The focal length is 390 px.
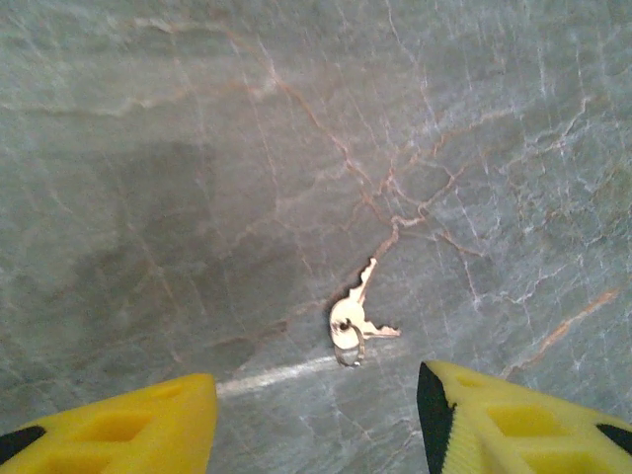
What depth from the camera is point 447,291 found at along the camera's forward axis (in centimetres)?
15.8

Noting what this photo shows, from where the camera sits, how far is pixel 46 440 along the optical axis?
0.060 metres

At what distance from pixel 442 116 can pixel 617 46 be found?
0.098 metres

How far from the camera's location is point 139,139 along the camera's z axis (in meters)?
0.112

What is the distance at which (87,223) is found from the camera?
0.362 ft

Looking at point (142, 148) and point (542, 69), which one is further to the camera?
point (542, 69)

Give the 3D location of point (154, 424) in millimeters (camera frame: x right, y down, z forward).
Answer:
(-27, 32, 66)

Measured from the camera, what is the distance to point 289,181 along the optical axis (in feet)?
0.423

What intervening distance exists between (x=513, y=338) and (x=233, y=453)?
13.0cm

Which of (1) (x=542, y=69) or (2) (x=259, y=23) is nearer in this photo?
(2) (x=259, y=23)

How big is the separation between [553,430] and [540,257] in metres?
0.130

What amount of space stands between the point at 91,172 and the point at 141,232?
0.022 metres

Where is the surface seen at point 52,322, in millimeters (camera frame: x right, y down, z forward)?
(-75, 24, 111)

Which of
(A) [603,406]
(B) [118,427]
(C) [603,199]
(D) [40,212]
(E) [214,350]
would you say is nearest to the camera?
(B) [118,427]

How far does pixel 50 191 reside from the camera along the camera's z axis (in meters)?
0.106

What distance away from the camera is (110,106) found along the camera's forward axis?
0.354ft

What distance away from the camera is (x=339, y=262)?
0.140 meters
